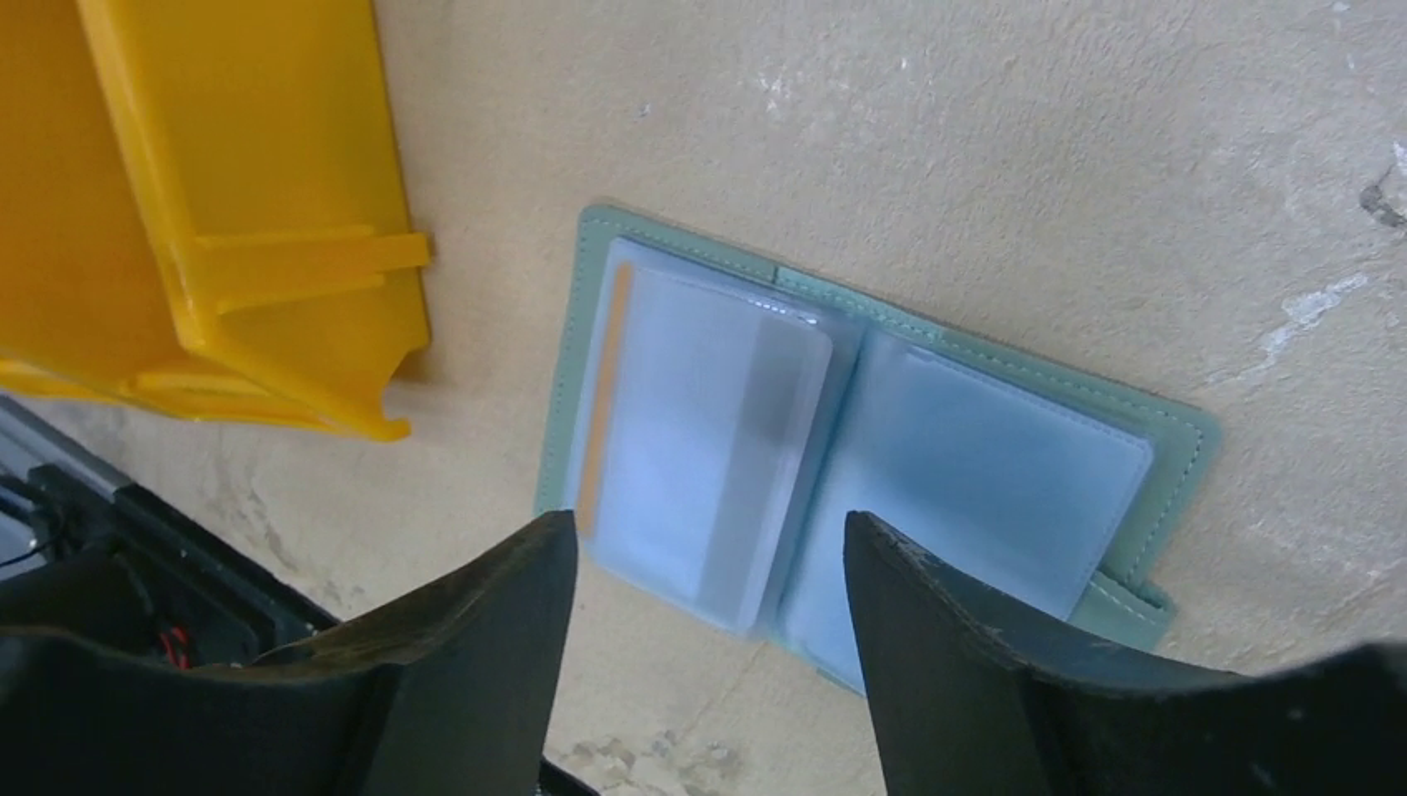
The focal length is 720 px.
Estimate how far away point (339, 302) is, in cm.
20.4
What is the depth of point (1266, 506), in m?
0.146
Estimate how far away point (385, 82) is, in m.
0.220
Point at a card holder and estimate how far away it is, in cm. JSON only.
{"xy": [769, 405], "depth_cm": 17.9}
